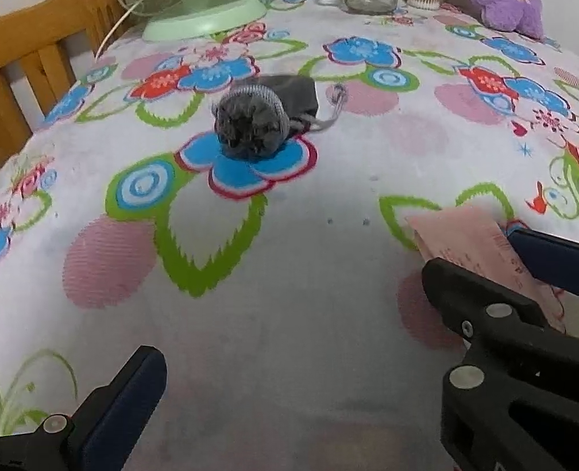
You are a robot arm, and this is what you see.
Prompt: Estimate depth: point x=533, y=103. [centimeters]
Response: Point x=533, y=103 sits about 24.1 cm away.

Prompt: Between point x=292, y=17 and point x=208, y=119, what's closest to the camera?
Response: Point x=208, y=119 is the nearer one.

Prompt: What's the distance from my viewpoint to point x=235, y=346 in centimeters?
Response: Its depth is about 12.9 cm.

